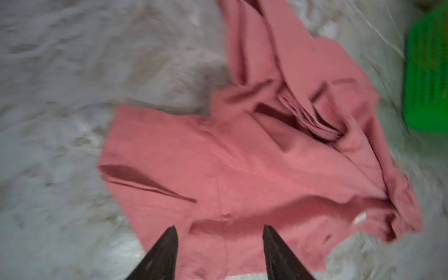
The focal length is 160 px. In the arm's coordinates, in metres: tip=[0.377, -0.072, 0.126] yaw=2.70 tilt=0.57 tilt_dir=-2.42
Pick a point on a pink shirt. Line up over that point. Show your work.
Pink shirt: pixel (241, 169)
Spot straight below the gripper: (197, 192)
Error right in the image ≈ 0.061 m
Error up in the image ≈ 0.027 m
Image right, in the arm's axes = (cos(yaw), sin(yaw)) = (cos(2.70), sin(2.70)) = (-0.904, 0.427)
Image up, in the arm's axes = (-sin(yaw), cos(yaw)) = (-0.427, -0.904)
Move = error right × image right + error up × image up = 0.061 × (-0.904, 0.427) + 0.027 × (-0.427, -0.904) = (-0.067, 0.002) m
Goal = tip + move = (0.377, -0.072) + (-0.067, 0.002) = (0.310, -0.070) m
Distance to move = √((-0.067)² + 0.002²) = 0.067 m
Already lined up (within 0.02 m)? 0.067 ≥ 0.02, so no
